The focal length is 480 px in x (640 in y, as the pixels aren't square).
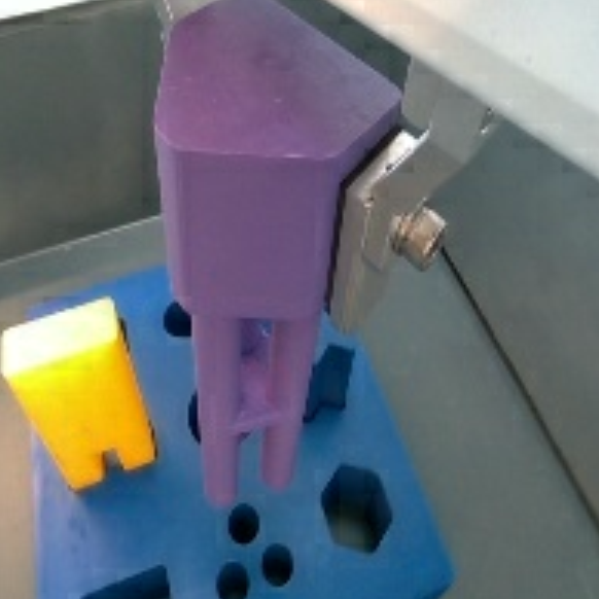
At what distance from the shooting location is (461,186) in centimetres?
46.1

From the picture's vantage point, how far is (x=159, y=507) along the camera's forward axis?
28.2cm

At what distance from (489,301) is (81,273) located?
1.181 ft

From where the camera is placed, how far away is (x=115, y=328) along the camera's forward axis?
222 mm

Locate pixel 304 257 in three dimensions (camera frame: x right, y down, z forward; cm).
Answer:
(0.1, -0.8, 12.2)

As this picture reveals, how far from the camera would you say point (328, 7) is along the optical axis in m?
0.442

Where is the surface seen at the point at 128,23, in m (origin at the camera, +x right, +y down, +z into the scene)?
(-0.139, -0.169, 0.385)

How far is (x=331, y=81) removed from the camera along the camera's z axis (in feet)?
0.396

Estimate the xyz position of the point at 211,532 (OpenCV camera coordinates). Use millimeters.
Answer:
(-52, 103, 277)

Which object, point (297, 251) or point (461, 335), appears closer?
point (297, 251)

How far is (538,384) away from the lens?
0.386m

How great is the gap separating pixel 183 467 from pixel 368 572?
4.73 inches

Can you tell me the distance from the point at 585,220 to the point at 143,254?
1.199ft

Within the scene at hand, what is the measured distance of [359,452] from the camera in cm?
30.9

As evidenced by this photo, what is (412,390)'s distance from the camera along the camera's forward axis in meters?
0.391

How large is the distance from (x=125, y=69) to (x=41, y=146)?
0.088 m

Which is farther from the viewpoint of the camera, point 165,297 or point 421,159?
point 165,297

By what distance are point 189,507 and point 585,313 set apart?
0.994 feet

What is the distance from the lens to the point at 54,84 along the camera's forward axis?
0.382 metres

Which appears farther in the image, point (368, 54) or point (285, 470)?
point (368, 54)

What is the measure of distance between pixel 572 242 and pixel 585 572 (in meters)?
0.179

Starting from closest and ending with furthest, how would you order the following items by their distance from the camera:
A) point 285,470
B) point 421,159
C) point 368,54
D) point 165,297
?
point 421,159
point 285,470
point 165,297
point 368,54

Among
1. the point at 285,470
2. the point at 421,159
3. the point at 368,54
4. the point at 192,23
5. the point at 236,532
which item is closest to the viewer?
the point at 421,159
